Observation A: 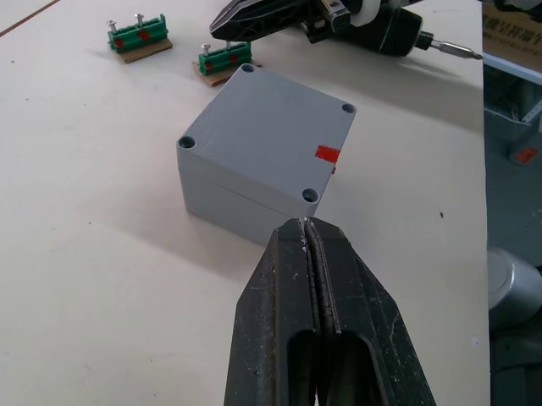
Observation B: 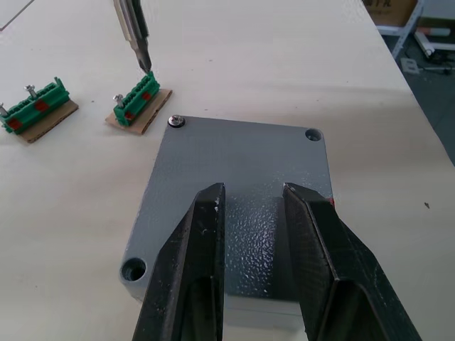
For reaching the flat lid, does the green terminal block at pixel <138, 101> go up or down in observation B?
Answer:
Down.
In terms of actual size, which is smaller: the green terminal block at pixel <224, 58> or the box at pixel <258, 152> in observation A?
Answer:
The green terminal block.
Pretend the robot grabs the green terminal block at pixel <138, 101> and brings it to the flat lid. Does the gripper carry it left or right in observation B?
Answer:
Right.
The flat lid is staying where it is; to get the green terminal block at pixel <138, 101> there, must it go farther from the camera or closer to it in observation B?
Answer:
Closer.
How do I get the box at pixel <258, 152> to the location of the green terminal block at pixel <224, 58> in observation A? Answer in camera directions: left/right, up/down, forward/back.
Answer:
31 mm left; 88 mm up; 101 mm forward.
